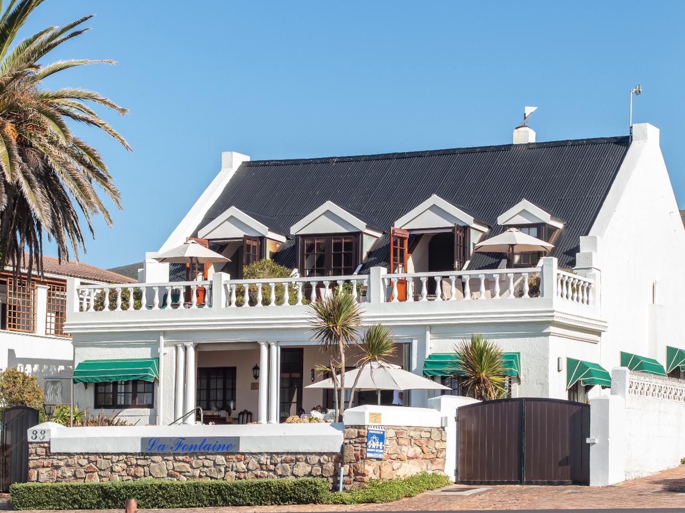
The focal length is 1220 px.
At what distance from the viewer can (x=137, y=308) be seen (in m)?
36.5

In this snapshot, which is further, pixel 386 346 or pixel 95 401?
pixel 95 401

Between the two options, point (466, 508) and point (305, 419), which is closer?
point (466, 508)

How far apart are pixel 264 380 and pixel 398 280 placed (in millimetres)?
4766

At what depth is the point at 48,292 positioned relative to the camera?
4562 cm

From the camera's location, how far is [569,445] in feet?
89.0

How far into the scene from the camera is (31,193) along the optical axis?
3086 centimetres

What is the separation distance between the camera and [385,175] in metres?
41.2

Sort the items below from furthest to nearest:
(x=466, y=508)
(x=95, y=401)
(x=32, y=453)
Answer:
1. (x=95, y=401)
2. (x=32, y=453)
3. (x=466, y=508)

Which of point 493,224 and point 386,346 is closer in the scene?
point 386,346

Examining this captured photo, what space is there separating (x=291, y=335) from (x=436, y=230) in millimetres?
5267

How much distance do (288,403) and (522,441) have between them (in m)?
11.4

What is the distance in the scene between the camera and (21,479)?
97.8ft

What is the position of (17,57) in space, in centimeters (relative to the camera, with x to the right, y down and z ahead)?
(-842, -517, 3156)

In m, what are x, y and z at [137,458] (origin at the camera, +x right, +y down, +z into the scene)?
(-4.77, 4.69, 28.27)

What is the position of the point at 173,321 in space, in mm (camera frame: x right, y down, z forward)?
(-4958, 1894, 35621)

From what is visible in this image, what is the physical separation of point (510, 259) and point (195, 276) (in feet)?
32.1

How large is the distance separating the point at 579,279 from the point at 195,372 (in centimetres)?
1141

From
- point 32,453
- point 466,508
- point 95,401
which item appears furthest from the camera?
point 95,401

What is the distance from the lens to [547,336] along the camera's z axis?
104 feet

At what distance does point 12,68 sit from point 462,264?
13.6 metres

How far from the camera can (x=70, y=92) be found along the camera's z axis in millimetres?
32563

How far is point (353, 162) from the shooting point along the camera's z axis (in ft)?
140
